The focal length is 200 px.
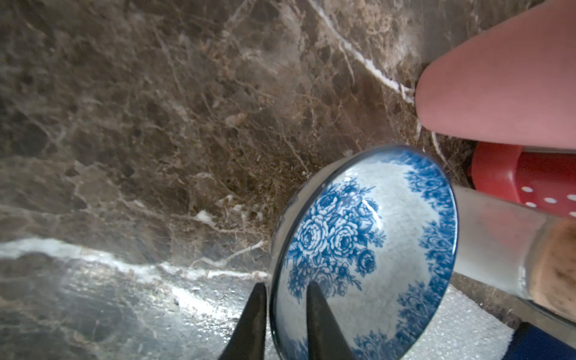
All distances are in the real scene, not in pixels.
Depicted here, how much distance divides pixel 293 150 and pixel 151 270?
0.104 meters

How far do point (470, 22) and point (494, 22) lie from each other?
0.036 metres

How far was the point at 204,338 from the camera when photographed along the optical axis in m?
0.128

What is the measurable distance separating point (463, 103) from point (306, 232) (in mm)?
128

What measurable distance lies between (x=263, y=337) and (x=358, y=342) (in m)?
0.069

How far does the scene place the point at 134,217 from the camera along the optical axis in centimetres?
10.3

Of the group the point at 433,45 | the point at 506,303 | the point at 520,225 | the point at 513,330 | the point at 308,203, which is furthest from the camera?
the point at 513,330

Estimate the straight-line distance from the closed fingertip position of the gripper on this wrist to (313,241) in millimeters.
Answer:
45

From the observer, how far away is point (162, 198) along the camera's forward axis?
0.349ft

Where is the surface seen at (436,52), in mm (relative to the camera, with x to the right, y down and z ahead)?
(124, -98, 166)

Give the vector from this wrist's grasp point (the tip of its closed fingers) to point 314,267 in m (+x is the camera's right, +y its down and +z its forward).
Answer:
(0.019, 0.004, 0.039)

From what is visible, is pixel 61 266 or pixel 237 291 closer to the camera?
pixel 61 266

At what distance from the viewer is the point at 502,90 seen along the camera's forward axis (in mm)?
110

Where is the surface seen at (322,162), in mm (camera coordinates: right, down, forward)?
(25, -11, 140)

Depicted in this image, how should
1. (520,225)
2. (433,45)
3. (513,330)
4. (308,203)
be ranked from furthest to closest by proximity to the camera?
(513,330)
(433,45)
(520,225)
(308,203)

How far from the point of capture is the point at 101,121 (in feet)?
0.303

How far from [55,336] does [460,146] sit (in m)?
0.318

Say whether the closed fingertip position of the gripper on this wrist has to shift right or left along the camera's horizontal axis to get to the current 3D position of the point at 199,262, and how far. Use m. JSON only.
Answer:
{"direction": "left", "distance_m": 0.051}

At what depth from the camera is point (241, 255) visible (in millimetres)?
129

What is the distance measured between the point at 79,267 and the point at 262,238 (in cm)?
9.2

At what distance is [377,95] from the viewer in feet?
0.491

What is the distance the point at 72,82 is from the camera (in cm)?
8.7

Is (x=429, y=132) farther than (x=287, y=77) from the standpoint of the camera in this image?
Yes

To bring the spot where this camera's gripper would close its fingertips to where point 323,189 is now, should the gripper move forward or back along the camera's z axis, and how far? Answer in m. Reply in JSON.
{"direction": "back", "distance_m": 0.019}

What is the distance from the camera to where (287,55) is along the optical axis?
0.120 metres

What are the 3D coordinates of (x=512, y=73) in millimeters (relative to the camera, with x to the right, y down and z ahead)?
(119, -52, 105)

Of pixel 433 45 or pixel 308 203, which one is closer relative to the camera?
pixel 308 203
